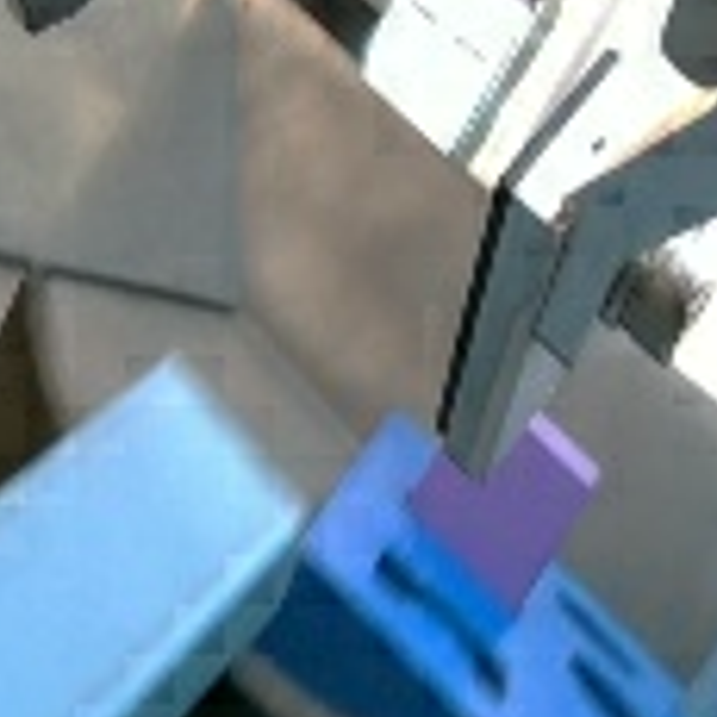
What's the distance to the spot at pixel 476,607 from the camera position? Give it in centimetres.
36.9 centimetres
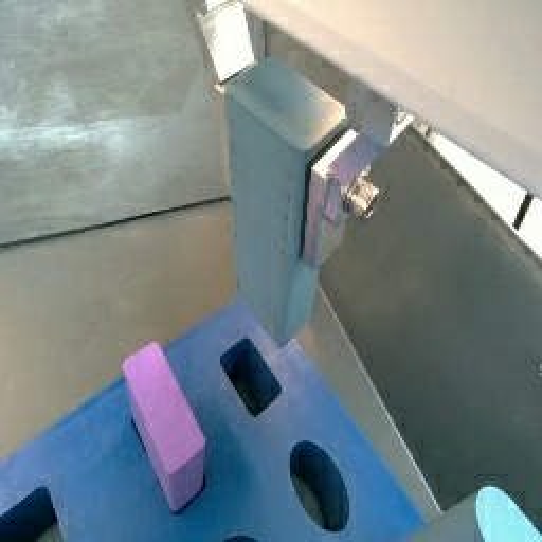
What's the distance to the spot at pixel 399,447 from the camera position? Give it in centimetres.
28.9 centimetres
